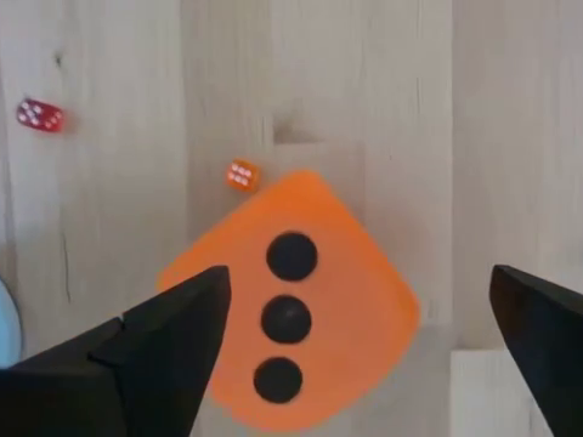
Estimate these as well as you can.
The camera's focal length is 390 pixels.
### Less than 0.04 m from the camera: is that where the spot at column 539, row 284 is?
No.

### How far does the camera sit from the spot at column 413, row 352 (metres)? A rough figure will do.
Roughly 0.21 m.

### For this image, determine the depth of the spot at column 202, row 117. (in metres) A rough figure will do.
Roughly 0.21 m.

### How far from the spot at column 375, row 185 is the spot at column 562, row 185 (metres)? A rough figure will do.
Roughly 0.10 m.

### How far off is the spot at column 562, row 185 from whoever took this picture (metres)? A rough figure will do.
Roughly 0.19 m.

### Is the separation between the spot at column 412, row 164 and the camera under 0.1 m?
No.

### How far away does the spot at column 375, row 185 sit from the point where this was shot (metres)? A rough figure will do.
Roughly 0.20 m.

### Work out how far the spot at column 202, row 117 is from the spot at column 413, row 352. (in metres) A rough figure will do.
Roughly 0.17 m.

